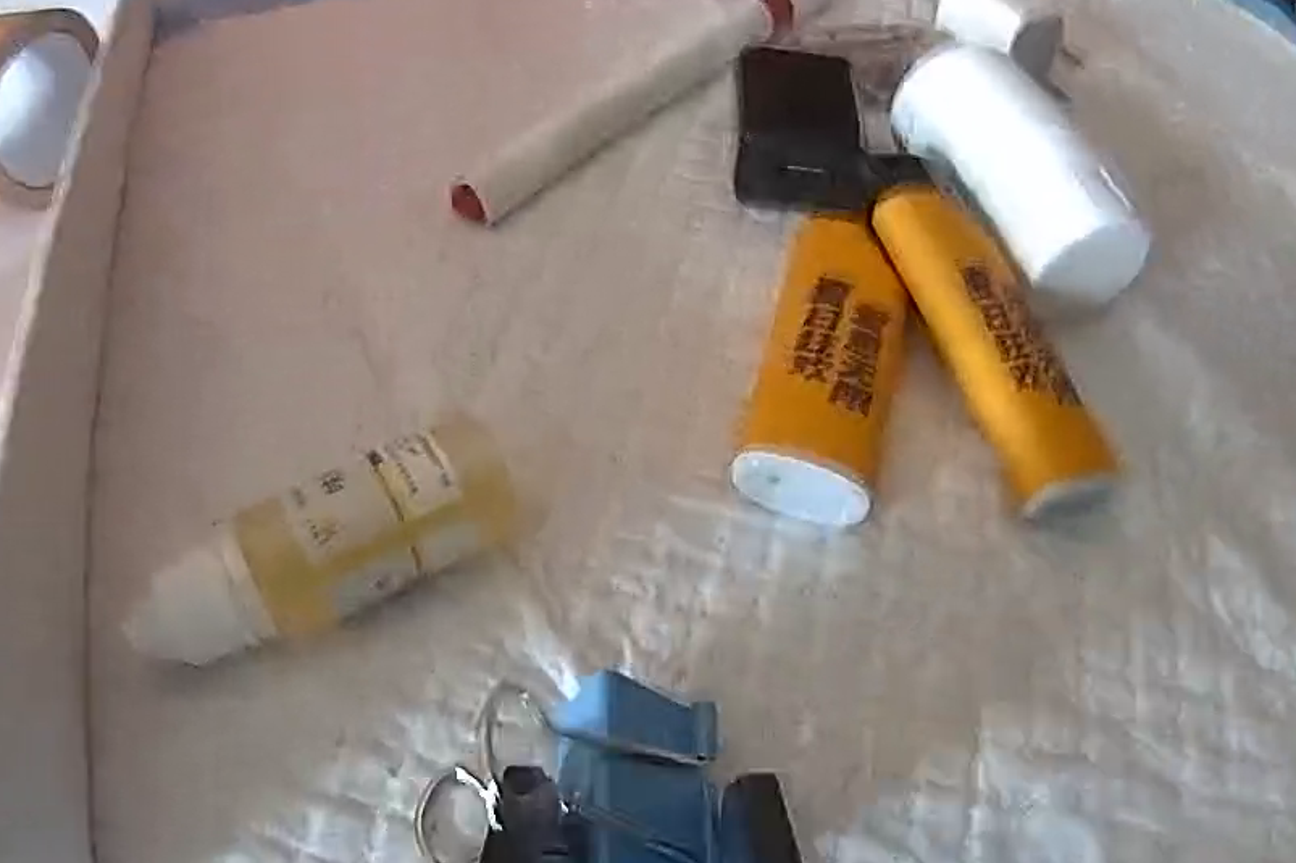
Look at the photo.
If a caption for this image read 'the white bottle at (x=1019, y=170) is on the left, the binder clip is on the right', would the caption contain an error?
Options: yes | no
yes
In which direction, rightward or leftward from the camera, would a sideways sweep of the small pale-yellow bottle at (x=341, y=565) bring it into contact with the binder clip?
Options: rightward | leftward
rightward
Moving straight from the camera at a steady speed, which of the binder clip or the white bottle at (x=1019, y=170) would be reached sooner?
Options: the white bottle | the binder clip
the binder clip
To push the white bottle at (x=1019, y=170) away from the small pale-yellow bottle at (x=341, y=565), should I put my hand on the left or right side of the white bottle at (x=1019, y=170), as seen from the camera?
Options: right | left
left
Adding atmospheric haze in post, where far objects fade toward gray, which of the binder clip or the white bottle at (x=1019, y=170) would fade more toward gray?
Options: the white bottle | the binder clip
the white bottle
